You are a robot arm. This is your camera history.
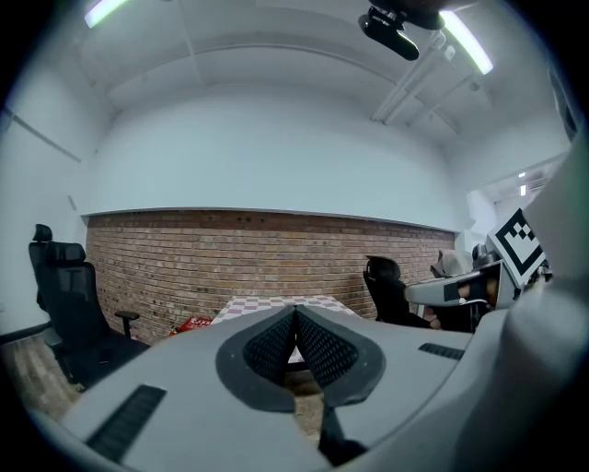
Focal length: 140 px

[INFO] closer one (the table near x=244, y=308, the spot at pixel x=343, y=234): the table near x=244, y=308
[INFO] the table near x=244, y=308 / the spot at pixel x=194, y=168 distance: 1.118 m
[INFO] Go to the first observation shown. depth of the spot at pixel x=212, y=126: 0.962 m
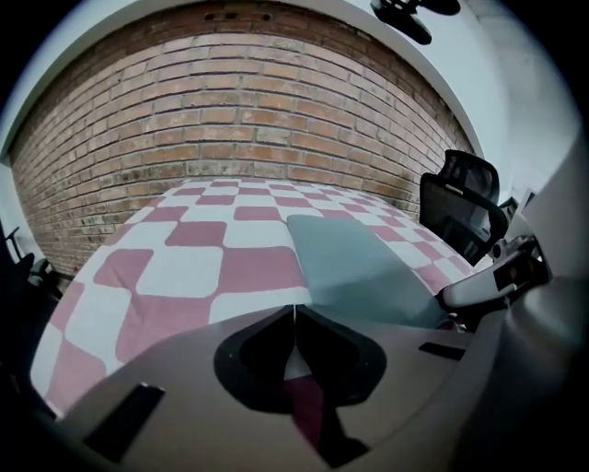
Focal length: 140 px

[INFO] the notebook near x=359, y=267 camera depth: 0.152 m
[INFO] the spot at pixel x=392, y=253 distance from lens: 0.195 m
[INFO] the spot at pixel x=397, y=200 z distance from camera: 0.680 m
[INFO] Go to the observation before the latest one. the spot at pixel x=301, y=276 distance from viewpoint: 1.099 m
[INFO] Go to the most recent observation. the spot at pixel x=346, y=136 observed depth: 0.444 m
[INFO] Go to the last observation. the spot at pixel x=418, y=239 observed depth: 0.274 m
